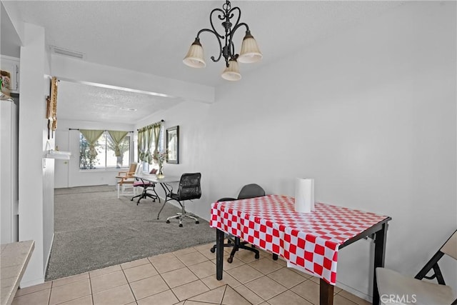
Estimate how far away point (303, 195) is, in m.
1.961
